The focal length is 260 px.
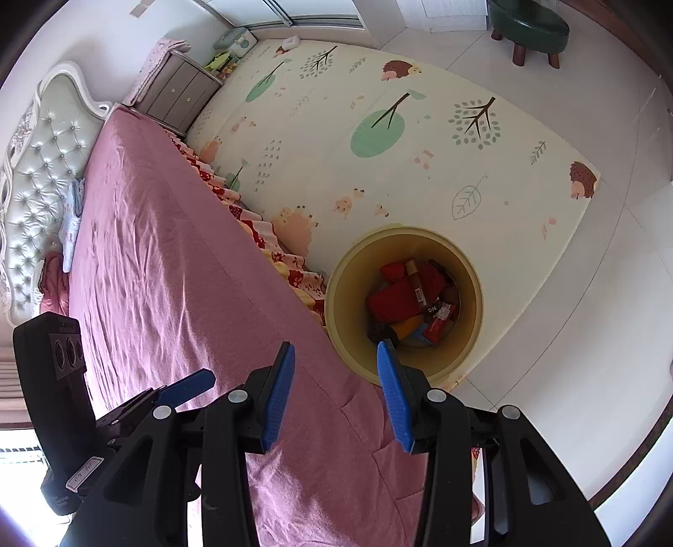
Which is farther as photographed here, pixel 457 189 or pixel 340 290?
pixel 457 189

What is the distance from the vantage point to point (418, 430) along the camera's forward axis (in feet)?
0.21

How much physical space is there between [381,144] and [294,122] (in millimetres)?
401

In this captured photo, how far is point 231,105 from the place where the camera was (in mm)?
1084

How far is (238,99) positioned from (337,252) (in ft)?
3.53

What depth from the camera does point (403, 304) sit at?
598 mm

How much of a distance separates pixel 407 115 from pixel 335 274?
62.7cm

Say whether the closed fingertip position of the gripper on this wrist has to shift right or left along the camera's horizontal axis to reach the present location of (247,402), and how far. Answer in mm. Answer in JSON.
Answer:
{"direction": "left", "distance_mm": 30}

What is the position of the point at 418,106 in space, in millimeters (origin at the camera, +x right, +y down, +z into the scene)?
(280, -591, 685)

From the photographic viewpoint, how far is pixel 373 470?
24.1cm

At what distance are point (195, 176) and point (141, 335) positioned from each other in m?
0.53

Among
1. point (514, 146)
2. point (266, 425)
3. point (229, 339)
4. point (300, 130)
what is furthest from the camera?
point (300, 130)

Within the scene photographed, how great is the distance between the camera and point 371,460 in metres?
0.25

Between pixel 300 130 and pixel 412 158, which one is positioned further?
pixel 300 130

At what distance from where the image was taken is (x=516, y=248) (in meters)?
0.57

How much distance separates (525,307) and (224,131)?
4.771 feet

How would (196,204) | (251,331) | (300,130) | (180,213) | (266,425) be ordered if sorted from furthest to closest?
(300,130)
(196,204)
(180,213)
(251,331)
(266,425)

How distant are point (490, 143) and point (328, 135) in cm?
55.0

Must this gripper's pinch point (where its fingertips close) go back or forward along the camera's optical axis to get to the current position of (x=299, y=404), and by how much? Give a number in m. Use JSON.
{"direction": "forward", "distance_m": 0.137}

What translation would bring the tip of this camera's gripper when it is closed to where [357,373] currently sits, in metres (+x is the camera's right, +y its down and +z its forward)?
(0.038, 0.121, 0.300)

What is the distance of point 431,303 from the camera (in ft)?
1.95

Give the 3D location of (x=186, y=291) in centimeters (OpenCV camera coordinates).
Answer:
(-20.0, 1.2, 30.8)

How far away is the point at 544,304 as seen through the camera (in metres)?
0.53

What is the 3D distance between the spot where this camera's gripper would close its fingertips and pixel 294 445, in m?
0.17

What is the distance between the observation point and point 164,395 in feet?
0.53

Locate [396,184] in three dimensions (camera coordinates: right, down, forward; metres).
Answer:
(0.182, -0.291, 0.715)

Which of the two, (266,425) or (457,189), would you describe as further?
(457,189)
